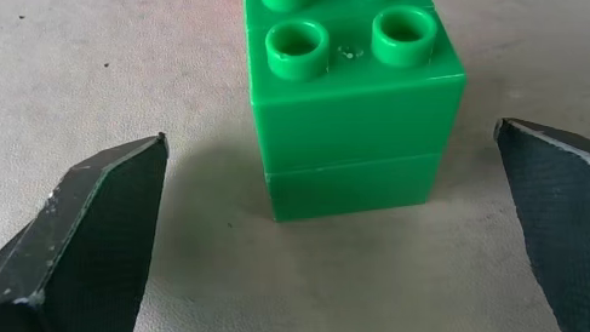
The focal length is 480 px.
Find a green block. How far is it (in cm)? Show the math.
Location: (328, 190)
Endpoints: (271, 198), (433, 177)
Span in pixels = √((433 - 271)² + (198 - 177)²) = 163 px
Physical span ≈ 3.0 cm
Distance from the camera = focal length · physical span / span in pixels = 480 · 3.0 / 163 = 8.8 cm
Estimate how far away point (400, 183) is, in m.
0.087
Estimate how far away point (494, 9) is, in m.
0.133
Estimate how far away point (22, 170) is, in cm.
10.9
